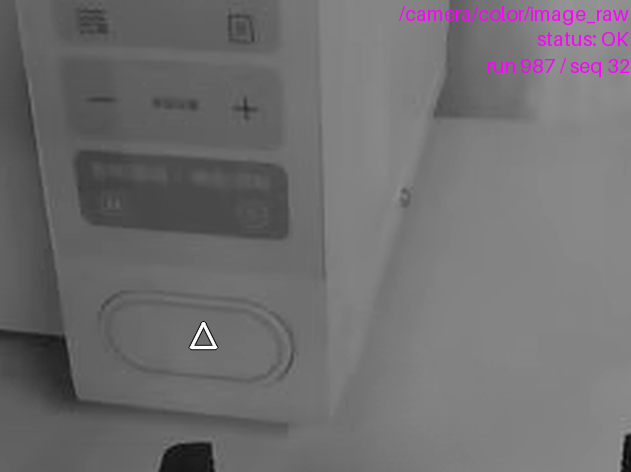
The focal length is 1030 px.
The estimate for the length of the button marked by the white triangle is 56 millimeters.
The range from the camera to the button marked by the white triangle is 293 millimeters.
